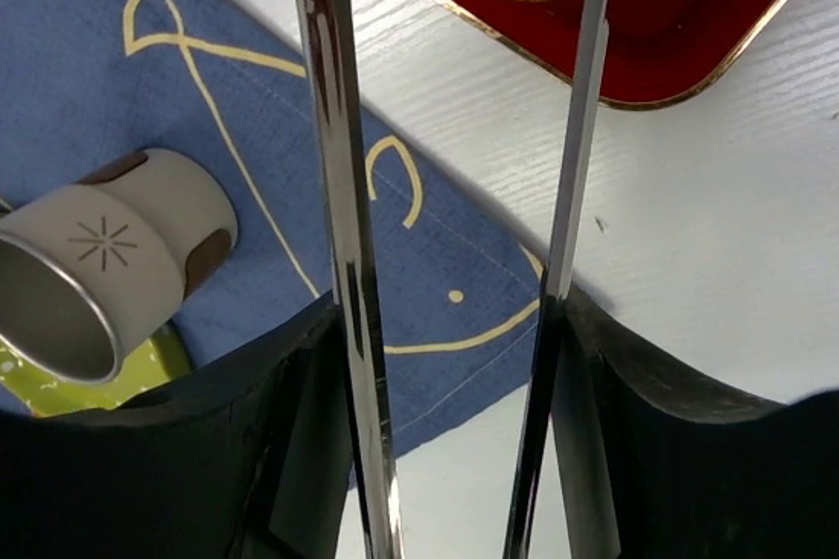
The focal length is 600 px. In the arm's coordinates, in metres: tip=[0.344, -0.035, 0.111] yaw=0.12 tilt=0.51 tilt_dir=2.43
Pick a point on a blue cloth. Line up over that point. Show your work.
Blue cloth: at (95, 78)
Spot straight below the gripper: (546, 151)
Offset right in the image ≈ -0.202 m
Offset up in the image ≈ 0.012 m
Image right, in the arm's axes = (cos(yaw), sin(yaw)) = (cos(0.12), sin(0.12)) = (0.993, 0.120)
Image up, in the arm's axes = (-sin(yaw), cos(yaw)) = (-0.120, 0.993)
Move = offset right × image right + offset up × image up = -0.202 × (0.993, 0.120) + 0.012 × (-0.120, 0.993) = (-0.202, -0.012) m
New position = tip + move = (0.344, -0.035) + (-0.202, -0.012) = (0.142, -0.047) m
Distance to move = √((-0.202)² + (-0.012)²) = 0.202 m
Lined up before the move (within 0.02 m)? 0.202 ≥ 0.02, so no
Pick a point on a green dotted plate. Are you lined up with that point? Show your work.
Green dotted plate: at (159, 360)
Spot straight below the gripper: (546, 151)
Offset right in the image ≈ -0.215 m
Offset up in the image ≈ -0.150 m
Image right, in the arm's axes = (cos(yaw), sin(yaw)) = (cos(0.12), sin(0.12)) = (0.993, 0.120)
Image up, in the arm's axes = (-sin(yaw), cos(yaw)) = (-0.120, 0.993)
Move = offset right × image right + offset up × image up = -0.215 × (0.993, 0.120) + (-0.150) × (-0.120, 0.993) = (-0.195, -0.175) m
New position = tip + move = (0.344, -0.035) + (-0.195, -0.175) = (0.149, -0.210) m
Distance to move = √((-0.195)² + (-0.175)²) = 0.262 m
Lined up (within 0.02 m)? 0.262 ≥ 0.02, so no
